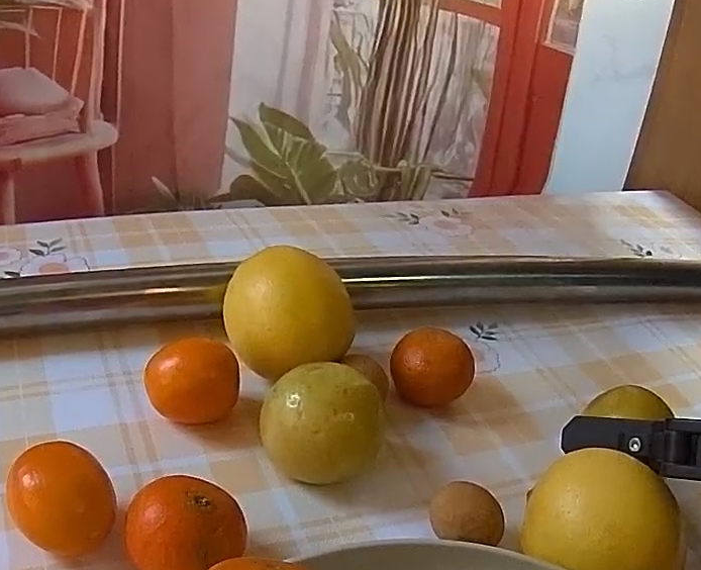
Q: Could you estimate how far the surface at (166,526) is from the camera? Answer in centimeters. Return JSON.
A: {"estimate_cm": 21.8}
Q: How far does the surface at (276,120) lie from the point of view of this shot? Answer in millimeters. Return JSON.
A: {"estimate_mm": 781}
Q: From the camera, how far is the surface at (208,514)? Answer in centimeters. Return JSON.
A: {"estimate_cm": 22.5}
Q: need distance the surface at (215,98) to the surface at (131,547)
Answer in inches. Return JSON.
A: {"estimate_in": 23.6}
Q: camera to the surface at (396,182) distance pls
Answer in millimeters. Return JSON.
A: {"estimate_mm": 848}
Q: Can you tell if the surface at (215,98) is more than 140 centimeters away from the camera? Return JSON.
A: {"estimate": false}
